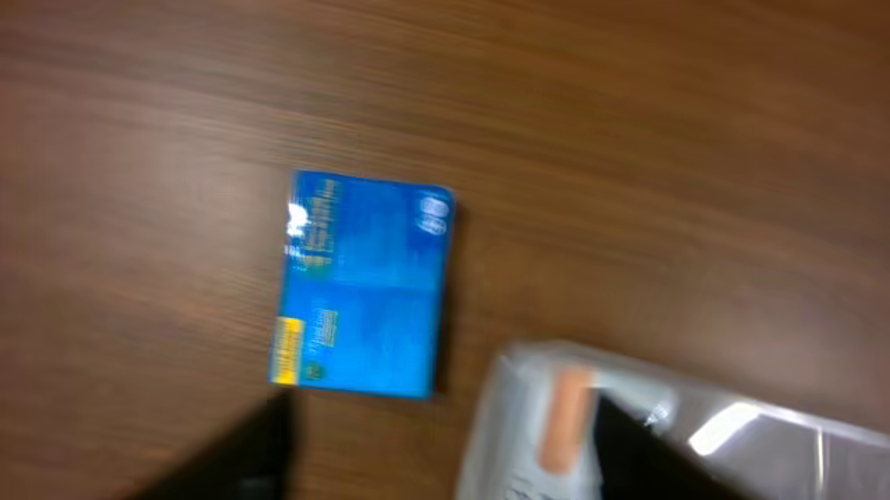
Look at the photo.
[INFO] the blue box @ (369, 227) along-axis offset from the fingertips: 15 centimetres
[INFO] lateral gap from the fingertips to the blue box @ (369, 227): 4 centimetres to the left
